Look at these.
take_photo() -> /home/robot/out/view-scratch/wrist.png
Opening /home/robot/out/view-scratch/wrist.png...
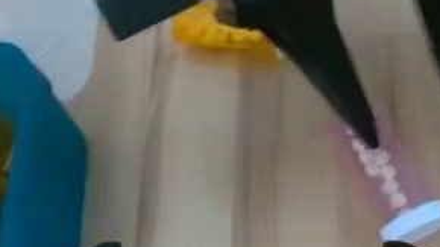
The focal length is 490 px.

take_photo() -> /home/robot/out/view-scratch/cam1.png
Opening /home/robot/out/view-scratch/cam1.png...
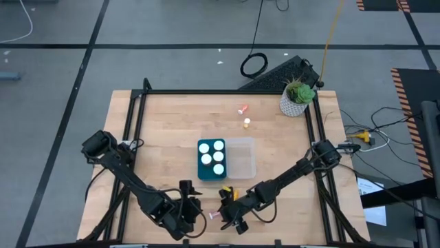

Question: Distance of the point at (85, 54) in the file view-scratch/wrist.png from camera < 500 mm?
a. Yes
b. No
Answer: a

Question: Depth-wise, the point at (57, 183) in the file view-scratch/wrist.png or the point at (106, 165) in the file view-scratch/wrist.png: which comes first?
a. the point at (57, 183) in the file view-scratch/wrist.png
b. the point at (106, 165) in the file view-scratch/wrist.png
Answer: a

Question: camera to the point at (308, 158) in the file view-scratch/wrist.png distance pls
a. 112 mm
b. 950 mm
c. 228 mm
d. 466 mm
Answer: c

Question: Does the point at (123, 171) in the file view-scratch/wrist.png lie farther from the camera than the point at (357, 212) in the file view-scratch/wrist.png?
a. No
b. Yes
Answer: b

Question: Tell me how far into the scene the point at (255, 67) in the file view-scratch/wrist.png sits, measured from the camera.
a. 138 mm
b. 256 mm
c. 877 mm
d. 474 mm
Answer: b

